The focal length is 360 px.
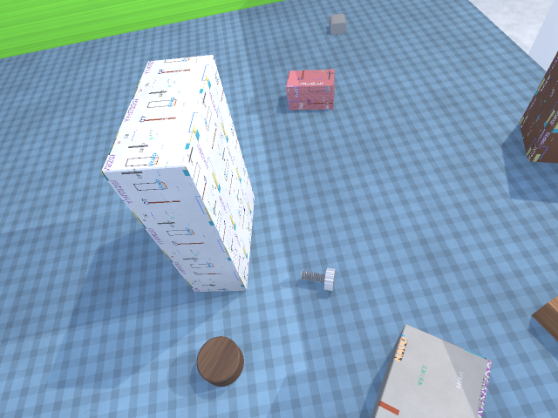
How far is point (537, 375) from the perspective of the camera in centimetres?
32.2

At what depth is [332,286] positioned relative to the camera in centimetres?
37.8

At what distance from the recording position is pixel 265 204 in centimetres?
47.5

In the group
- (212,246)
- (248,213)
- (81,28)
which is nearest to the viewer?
(212,246)

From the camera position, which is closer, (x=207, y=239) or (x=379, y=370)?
(x=207, y=239)

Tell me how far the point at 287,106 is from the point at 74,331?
436mm

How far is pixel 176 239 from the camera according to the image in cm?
31.7

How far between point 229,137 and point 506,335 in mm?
335

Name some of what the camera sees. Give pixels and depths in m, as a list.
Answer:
- box (187, 172): 0.243 m
- bolt (322, 278): 0.387 m
- cylinder (220, 361): 0.341 m

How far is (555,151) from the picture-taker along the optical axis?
0.441m

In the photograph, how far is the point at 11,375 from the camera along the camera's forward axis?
381mm

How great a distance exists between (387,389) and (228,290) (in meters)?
0.200

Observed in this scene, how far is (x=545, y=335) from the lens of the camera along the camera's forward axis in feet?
1.118

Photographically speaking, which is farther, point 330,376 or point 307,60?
point 307,60

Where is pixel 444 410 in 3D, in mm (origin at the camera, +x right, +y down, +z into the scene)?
(119, 145, 256)

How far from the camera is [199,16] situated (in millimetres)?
813

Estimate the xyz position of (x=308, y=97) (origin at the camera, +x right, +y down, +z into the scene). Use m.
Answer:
(0.046, -0.176, 0.557)

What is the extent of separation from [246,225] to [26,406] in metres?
0.290
